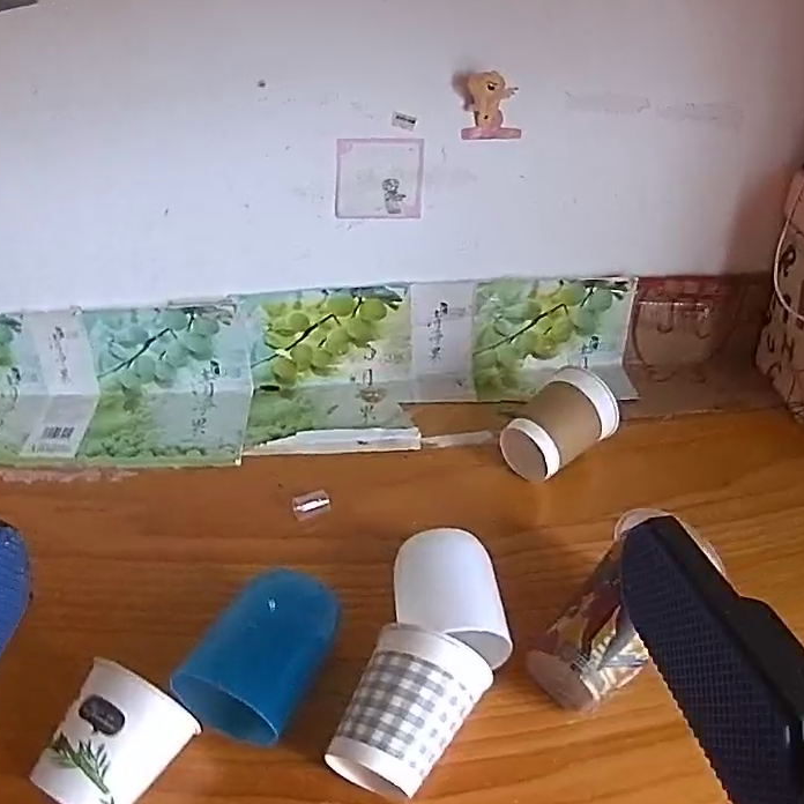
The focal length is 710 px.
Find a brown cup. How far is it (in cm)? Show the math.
Location: (559, 423)
Edges: (506, 466), (608, 387)
Size in the image = √((608 − 506)² + (466 − 387)²) = 129 px
Real size ≈ 10.3 cm
Depth = focal length × real size / size in the image = 710 × 10.3 / 129 = 56.7 cm
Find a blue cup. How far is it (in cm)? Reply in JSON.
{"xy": [259, 657], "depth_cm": 35.7}
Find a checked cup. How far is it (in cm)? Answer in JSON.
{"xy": [409, 709], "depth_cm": 31.9}
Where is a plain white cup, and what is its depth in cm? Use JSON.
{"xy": [449, 588], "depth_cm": 39.0}
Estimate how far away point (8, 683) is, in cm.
39.2
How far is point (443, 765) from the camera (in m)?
0.339
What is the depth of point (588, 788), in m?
0.311
